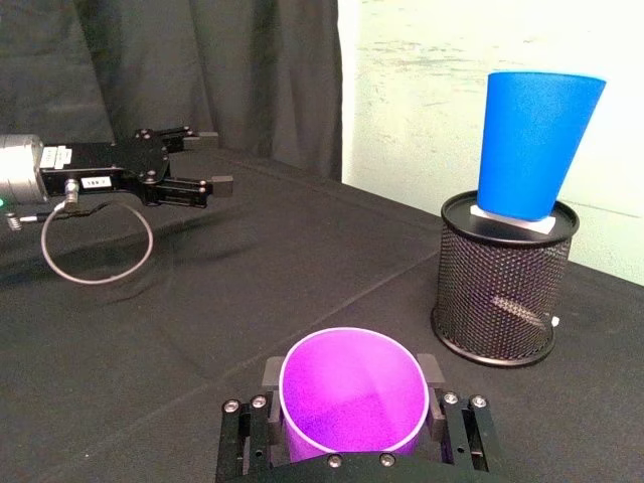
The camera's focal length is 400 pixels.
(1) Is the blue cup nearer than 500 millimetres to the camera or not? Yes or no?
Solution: Yes
